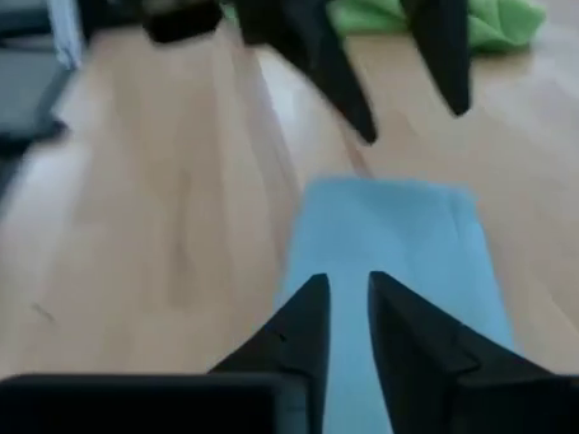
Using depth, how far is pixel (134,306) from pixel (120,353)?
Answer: 24 mm
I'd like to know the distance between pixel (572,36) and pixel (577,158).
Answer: 243 mm
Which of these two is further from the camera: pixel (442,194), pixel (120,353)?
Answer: Pixel (442,194)
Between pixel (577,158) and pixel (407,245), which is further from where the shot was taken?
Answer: Pixel (577,158)
